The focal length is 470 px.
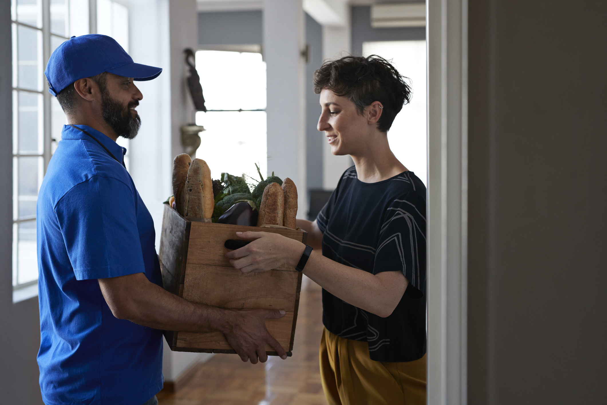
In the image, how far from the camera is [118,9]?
10.3ft

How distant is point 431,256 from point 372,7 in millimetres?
7197

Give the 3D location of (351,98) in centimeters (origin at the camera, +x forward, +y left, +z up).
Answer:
(144, -15, 32)

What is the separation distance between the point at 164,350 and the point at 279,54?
11.4ft

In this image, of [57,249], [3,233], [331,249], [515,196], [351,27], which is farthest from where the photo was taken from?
[351,27]

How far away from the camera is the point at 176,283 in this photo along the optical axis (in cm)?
122

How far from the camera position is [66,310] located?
4.06ft

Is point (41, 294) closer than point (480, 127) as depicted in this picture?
No

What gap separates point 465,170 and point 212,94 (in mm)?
6899

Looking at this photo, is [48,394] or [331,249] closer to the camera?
[48,394]

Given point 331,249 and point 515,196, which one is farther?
point 331,249

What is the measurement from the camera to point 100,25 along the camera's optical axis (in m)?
3.04

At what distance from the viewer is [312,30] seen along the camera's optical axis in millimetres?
7414

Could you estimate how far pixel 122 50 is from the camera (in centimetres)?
139

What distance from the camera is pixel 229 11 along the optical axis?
24.3ft

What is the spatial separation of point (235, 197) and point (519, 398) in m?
0.83

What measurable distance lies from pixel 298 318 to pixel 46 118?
121 inches

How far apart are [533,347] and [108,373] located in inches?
40.2

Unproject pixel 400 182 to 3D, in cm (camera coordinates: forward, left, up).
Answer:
(136, -28, 6)

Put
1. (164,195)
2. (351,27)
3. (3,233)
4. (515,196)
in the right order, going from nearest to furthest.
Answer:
(515,196) → (3,233) → (164,195) → (351,27)

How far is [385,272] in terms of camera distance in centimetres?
124

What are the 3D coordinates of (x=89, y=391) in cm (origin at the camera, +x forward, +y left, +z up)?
(121, 55, -49)

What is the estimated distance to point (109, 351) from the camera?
1231 mm
